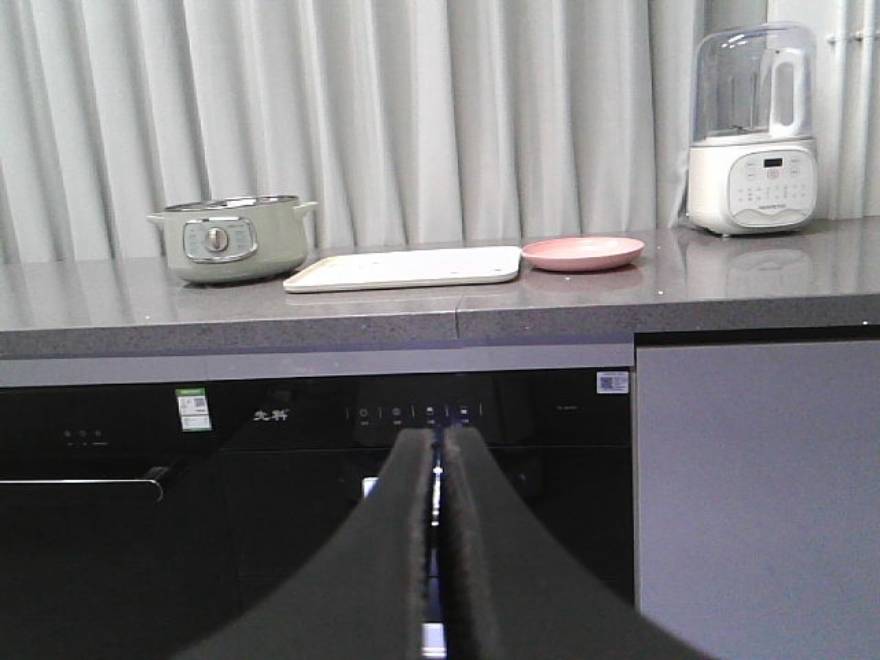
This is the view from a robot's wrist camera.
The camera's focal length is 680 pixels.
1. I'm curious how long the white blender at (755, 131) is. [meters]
0.36 meters
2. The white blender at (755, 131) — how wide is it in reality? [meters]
0.21 meters
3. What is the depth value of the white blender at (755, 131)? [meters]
1.26 meters
